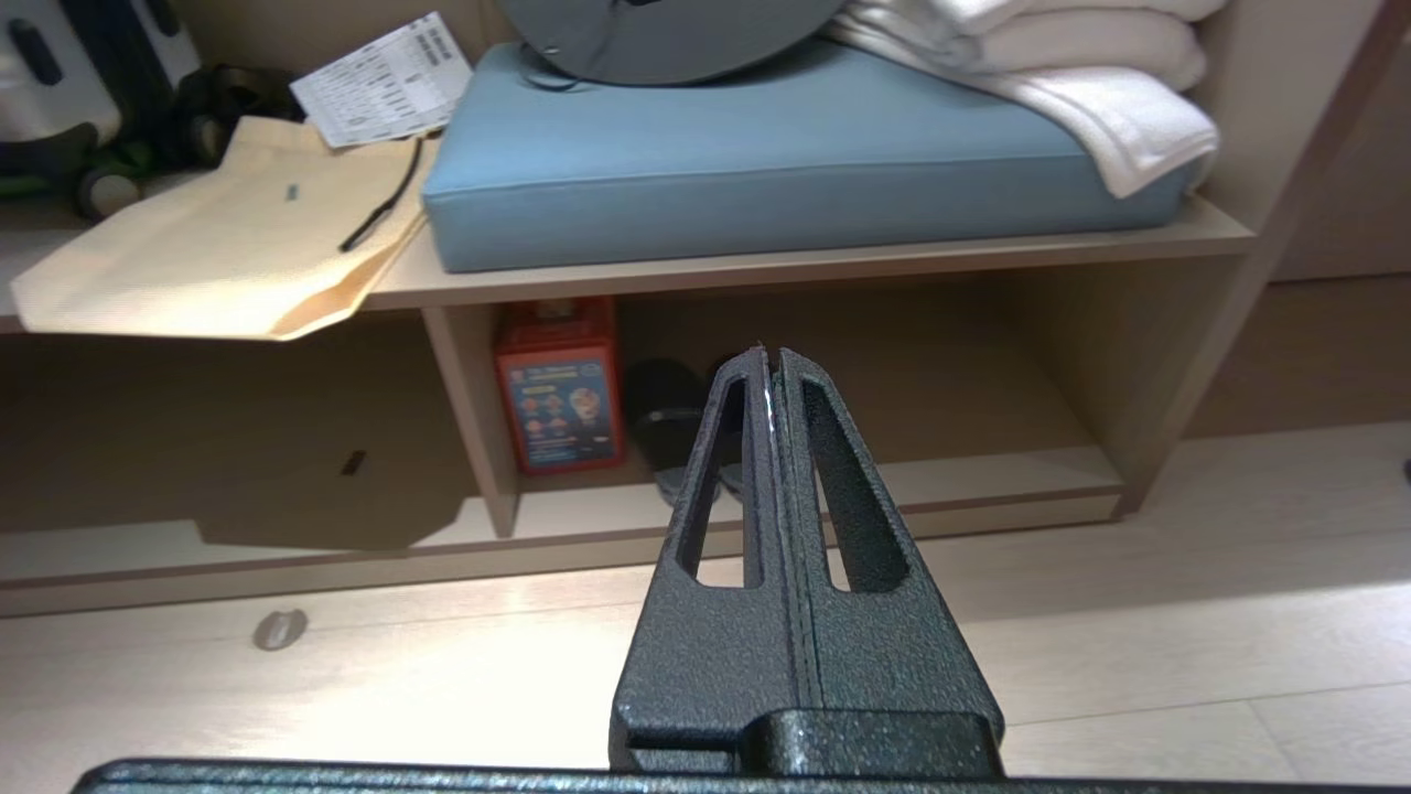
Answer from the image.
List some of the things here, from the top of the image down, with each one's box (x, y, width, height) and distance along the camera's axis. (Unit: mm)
white towel: [840, 0, 366, 92]; 721 mm
white paper sheet: [291, 12, 181, 136]; 928 mm
white towel: [827, 23, 392, 175]; 643 mm
blue cushion: [424, 41, 763, 231]; 646 mm
black round object: [185, 114, 45, 54]; 836 mm
black round object: [72, 167, 70, 55]; 716 mm
red box: [495, 297, 131, 177]; 845 mm
black slipper: [623, 358, 85, 148]; 990 mm

